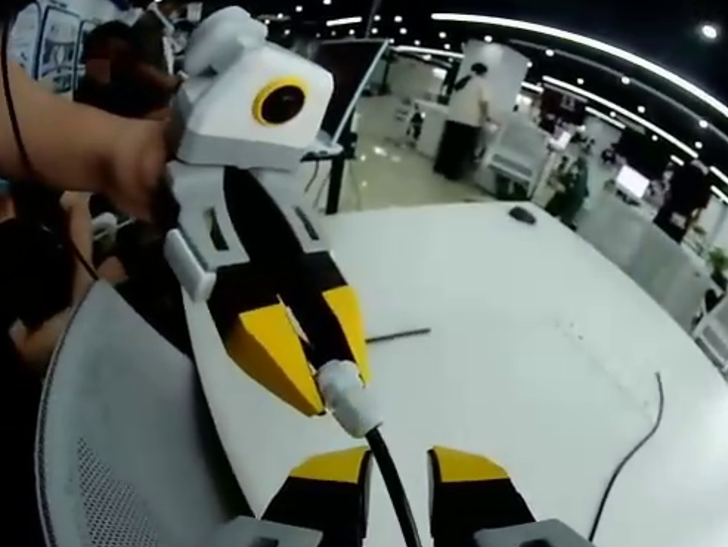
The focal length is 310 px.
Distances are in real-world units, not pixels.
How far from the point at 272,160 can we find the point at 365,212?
0.558 m

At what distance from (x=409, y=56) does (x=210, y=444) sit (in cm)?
622.0

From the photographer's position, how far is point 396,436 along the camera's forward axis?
304 mm

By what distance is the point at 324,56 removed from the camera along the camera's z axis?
2.112 feet

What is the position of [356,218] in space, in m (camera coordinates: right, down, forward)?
(-0.017, -0.122, 0.680)

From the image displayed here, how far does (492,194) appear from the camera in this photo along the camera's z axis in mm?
3263

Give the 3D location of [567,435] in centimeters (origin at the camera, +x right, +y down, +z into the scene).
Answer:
(27.8, 21.9, 32.0)

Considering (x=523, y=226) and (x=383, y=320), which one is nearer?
(x=383, y=320)

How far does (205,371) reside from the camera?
1.062 ft

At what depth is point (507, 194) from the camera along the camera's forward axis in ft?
9.346

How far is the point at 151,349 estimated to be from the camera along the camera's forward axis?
269mm

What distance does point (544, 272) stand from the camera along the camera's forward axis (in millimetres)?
662

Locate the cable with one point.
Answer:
[406,521]

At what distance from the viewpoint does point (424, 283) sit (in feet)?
1.752

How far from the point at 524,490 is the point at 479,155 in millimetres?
3641

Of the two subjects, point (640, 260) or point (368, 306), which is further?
point (640, 260)

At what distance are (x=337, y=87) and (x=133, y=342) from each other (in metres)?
0.581

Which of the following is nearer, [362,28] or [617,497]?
[617,497]

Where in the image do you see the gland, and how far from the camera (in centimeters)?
(343, 398), 11.2 centimeters

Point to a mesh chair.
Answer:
(107, 478)
